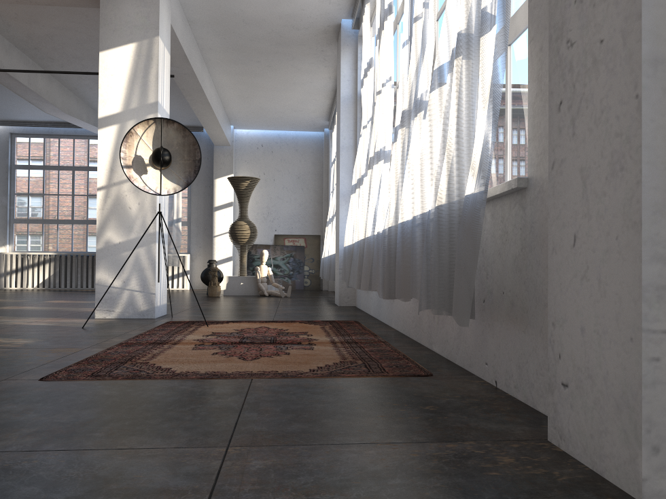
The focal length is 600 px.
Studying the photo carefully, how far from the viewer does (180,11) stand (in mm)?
7992

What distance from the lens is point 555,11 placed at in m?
1.76

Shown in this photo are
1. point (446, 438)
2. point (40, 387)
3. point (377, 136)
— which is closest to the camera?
point (446, 438)

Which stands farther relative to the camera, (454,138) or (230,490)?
(454,138)

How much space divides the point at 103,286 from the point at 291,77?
20.1 feet

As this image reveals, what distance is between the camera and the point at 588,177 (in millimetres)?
1548

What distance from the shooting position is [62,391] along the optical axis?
8.15ft

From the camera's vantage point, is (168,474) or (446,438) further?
(446,438)

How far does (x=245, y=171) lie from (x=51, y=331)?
10644 mm

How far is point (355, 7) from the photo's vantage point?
7.78 meters

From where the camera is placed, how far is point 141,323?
5.57 m

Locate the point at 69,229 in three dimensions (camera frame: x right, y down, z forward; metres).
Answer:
(-6.36, -0.49, 14.78)

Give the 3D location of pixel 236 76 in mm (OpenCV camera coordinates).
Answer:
(-1737, -3107, 10911)

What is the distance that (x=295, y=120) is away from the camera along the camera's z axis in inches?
553

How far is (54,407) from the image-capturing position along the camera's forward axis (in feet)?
7.23

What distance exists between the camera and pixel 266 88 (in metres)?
11.6

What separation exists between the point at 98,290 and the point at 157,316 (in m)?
0.62

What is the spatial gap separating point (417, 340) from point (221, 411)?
2.32 metres

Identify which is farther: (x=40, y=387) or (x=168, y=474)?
(x=40, y=387)

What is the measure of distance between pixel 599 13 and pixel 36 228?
15.3m

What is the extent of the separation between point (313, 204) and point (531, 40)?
13.0 metres

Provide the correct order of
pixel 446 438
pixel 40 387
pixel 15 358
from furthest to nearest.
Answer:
1. pixel 15 358
2. pixel 40 387
3. pixel 446 438

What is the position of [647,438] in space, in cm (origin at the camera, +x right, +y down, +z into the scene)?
(69, 41, 129)
